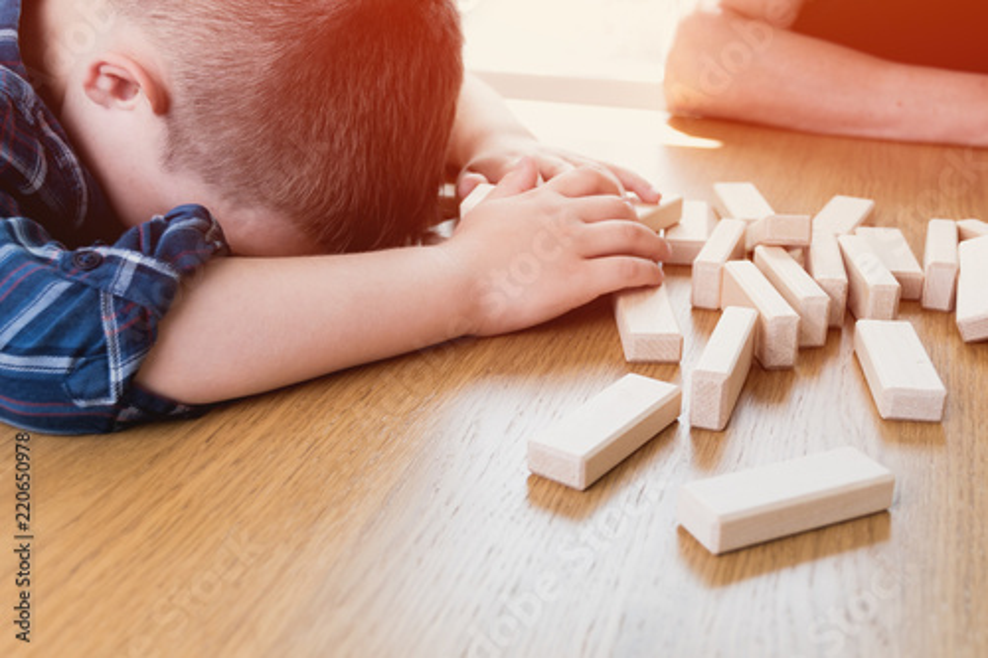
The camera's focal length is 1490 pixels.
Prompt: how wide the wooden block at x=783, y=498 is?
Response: about 2.4 cm

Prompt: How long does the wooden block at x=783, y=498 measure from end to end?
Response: about 7.2 cm

